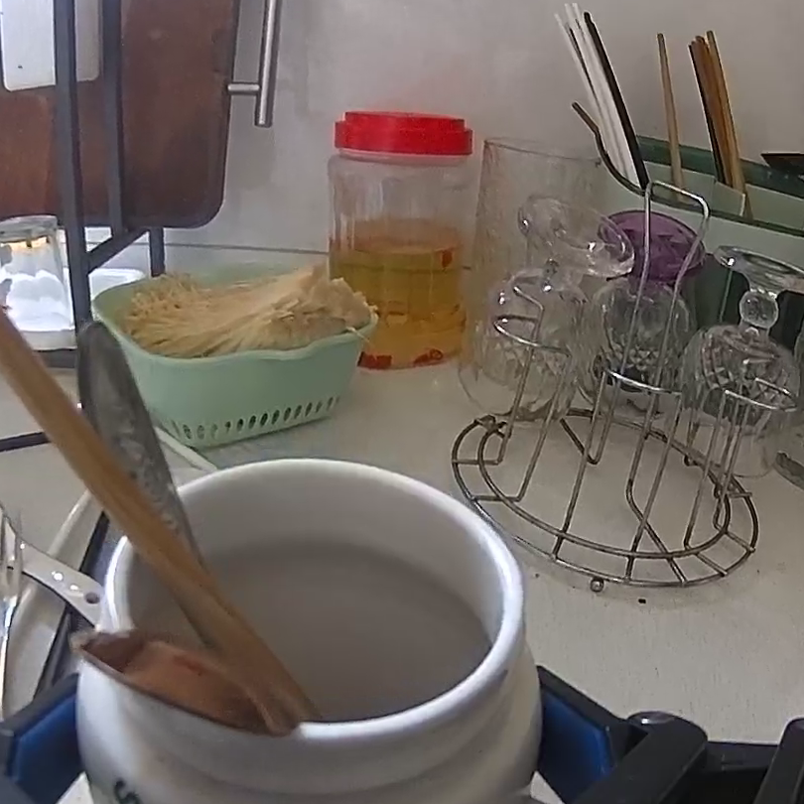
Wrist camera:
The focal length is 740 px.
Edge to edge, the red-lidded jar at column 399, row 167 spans 4 inches.
